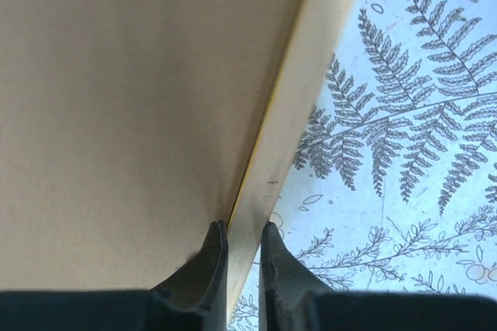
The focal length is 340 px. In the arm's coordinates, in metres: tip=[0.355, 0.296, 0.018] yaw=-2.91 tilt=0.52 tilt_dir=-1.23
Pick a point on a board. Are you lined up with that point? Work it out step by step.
Board: at (83, 130)
Spot straight below the gripper: (246, 219)
Gap right in the image ≈ -0.071 m
Gap up in the image ≈ 0.041 m
Image right, in the arm's axes = (cos(yaw), sin(yaw)) = (cos(-2.91), sin(-2.91)) = (-0.973, -0.230)
Image up, in the arm's axes = (-sin(yaw), cos(yaw)) = (0.230, -0.973)
Move = gap right * image right + gap up * image up = -0.071 * (-0.973, -0.230) + 0.041 * (0.230, -0.973) = (0.079, -0.024) m
New position = tip + move = (0.355, 0.296) + (0.079, -0.024) = (0.434, 0.272) m
Length of the move = sqrt(0.079^2 + (-0.024)^2) = 0.083 m
Lined up (within 0.02 m)? 0.083 >= 0.02, so no
